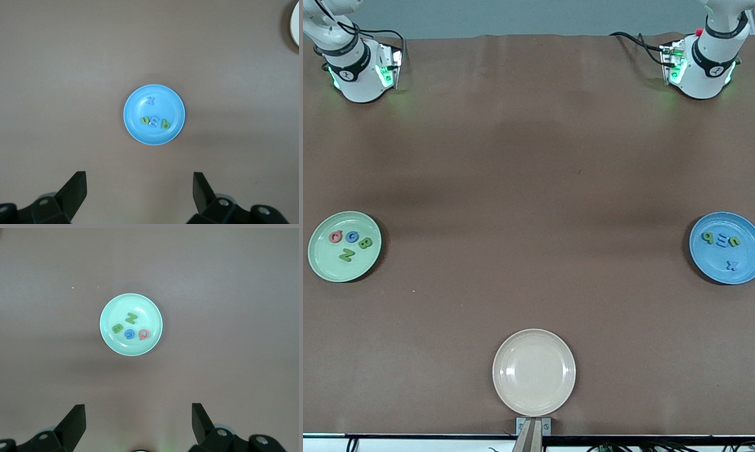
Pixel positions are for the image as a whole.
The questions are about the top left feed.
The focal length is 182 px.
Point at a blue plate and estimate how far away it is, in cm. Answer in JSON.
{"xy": [165, 95], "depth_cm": 59.8}
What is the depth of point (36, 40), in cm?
58.6
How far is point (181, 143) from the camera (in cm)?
62.5
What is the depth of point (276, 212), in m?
0.096
